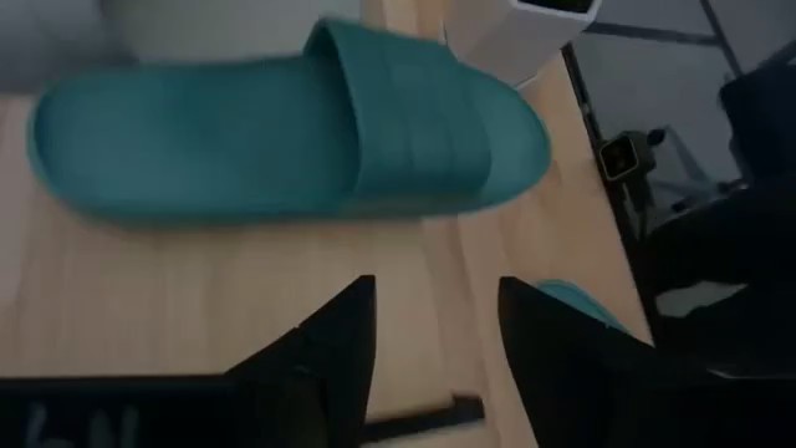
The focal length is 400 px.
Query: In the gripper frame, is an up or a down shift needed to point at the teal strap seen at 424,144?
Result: up
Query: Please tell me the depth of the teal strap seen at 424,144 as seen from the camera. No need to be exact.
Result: about 8 inches
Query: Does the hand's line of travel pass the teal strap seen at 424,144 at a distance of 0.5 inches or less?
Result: no
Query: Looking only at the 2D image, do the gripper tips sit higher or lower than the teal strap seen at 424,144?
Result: lower
